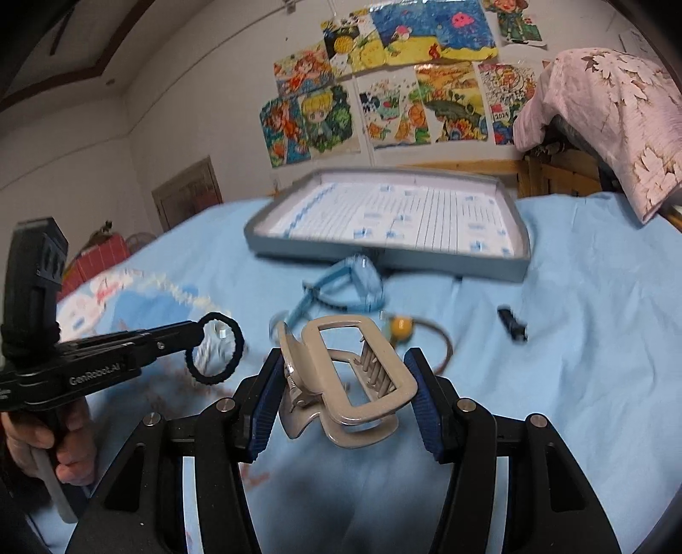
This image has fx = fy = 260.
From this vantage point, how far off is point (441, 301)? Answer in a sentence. The distance from the camera to point (441, 301) is 23.7 cm.
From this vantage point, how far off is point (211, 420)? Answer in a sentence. The distance from the camera to point (211, 420) is 6.5 cm.
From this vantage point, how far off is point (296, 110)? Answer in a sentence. The distance from the camera to point (296, 110) is 106.3 cm.
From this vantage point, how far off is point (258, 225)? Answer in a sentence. The distance from the camera to point (258, 225) is 36.2 cm.
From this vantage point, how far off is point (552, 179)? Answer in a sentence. The distance from the camera to point (552, 179) is 65.7 cm.
